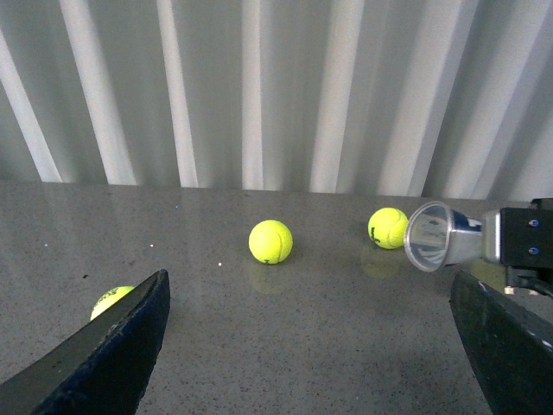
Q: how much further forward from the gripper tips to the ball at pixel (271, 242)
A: 34cm.
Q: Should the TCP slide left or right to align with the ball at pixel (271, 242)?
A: Left.
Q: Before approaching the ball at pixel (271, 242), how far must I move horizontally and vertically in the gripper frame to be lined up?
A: Left 1cm / down 22cm.
